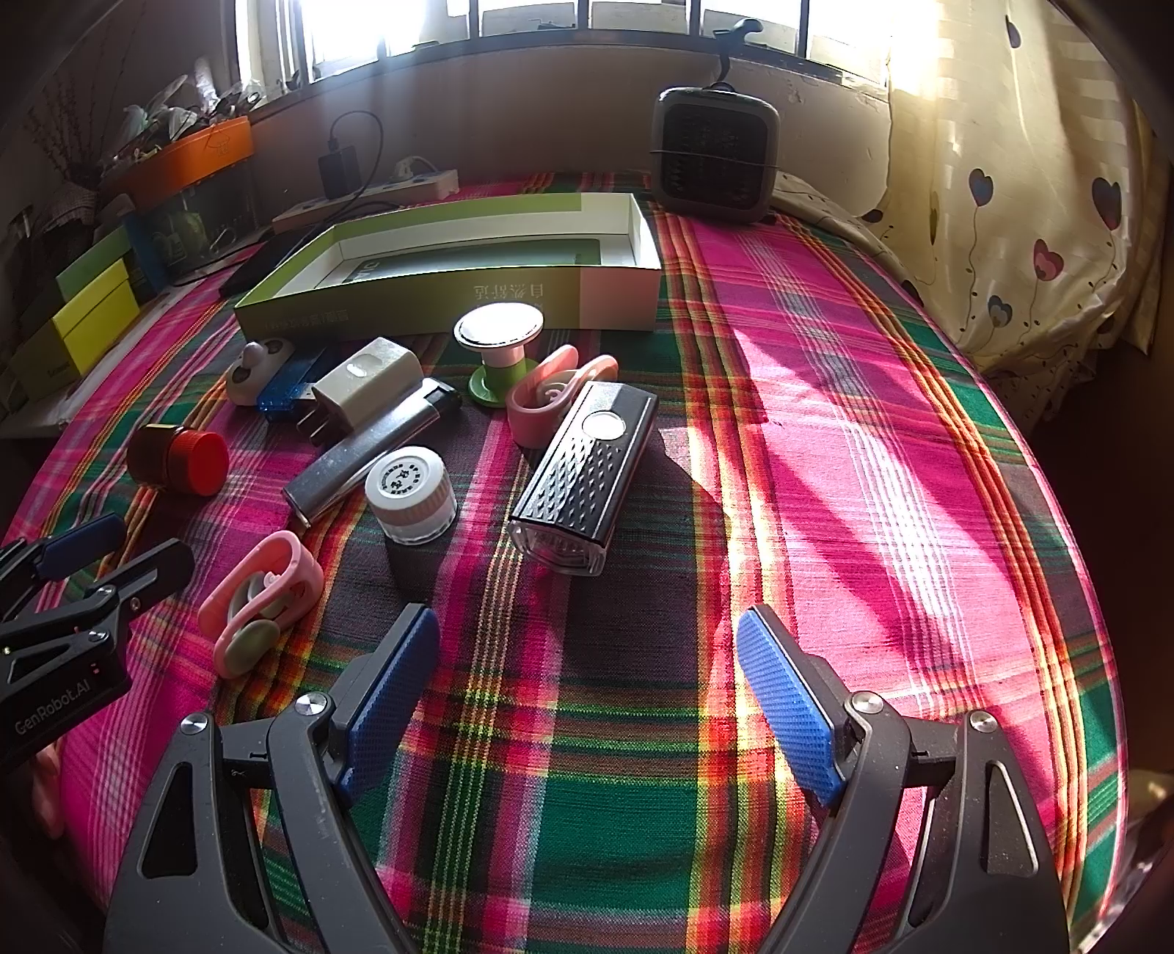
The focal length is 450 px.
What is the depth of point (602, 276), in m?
0.189
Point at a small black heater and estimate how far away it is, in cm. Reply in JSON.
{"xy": [716, 166], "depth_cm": 31.2}
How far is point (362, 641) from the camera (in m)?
0.114
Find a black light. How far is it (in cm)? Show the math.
Location: (588, 470)
Opposite edges: (543, 456), (629, 487)
Apparent size = √((629 − 543)² + (487 − 456)²) = 91 px
Actual size ≈ 2.6 cm
Distance from the camera = focal length × actual size / apparent size = 450 × 2.6 / 91 = 12.9 cm
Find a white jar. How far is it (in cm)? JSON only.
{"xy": [412, 492], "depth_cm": 12.6}
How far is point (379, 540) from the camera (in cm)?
13.6
